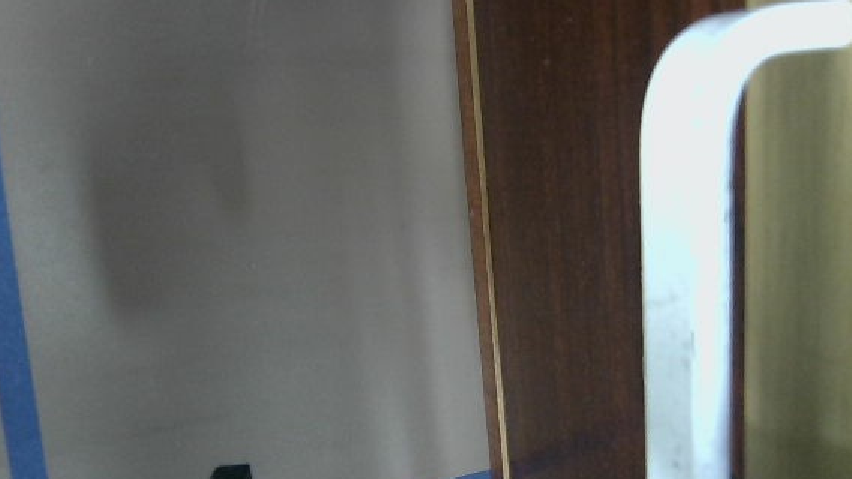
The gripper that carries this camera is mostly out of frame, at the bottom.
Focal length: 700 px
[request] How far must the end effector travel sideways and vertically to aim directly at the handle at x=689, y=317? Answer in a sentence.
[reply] That's 38 millimeters to the right and 46 millimeters up.
